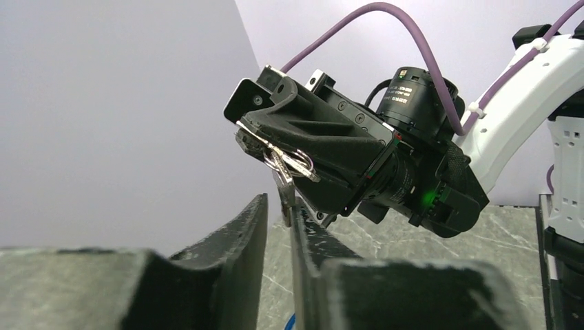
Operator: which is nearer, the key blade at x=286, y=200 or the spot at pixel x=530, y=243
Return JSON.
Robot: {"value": "key blade at x=286, y=200"}
